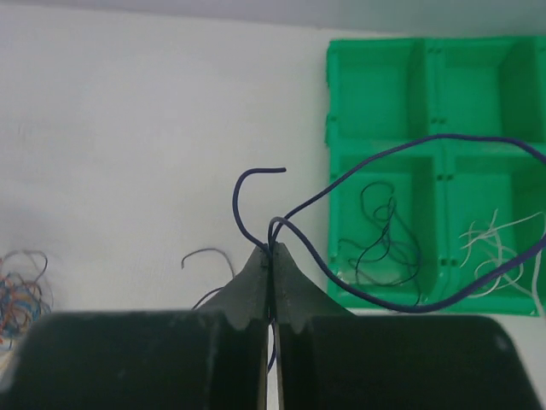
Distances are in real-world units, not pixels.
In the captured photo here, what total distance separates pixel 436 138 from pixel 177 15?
1.427 feet

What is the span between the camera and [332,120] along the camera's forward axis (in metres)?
0.380

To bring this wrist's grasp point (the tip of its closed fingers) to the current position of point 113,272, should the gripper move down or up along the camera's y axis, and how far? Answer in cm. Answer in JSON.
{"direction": "down", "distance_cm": 6.7}

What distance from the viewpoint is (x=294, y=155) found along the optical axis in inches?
17.97

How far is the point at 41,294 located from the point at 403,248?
484 mm

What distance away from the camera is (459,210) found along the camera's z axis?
1.353 ft

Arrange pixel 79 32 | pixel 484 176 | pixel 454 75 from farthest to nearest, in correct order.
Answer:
pixel 79 32, pixel 454 75, pixel 484 176

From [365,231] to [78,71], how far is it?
503 millimetres

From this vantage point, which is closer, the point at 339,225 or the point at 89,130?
the point at 339,225

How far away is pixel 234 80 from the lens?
19.31 inches

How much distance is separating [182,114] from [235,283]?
1.442ft

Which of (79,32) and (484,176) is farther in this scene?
(79,32)

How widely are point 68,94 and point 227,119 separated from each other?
26.1 cm

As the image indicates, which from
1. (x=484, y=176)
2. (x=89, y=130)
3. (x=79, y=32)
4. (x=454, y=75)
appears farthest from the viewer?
(x=79, y=32)

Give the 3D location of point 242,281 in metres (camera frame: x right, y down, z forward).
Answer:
(-0.009, 0.021, 0.098)

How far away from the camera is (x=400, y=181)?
16.66 inches

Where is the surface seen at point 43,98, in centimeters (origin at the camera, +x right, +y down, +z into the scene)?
(-36.2, -17.4, 51.8)

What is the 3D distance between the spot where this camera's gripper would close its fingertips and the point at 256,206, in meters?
0.299

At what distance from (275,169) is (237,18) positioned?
25.3cm

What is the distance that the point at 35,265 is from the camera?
46.1cm

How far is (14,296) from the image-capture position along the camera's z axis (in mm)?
451

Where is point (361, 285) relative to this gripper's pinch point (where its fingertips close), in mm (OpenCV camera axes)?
(106, 73, 248)

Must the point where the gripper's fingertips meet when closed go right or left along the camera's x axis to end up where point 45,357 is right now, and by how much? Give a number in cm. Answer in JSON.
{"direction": "left", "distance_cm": 2.0}

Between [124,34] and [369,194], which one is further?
[124,34]

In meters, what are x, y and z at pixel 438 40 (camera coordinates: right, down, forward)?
(0.194, -0.198, 0.387)

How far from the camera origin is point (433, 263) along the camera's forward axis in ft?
1.134

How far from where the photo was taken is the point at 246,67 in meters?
0.493
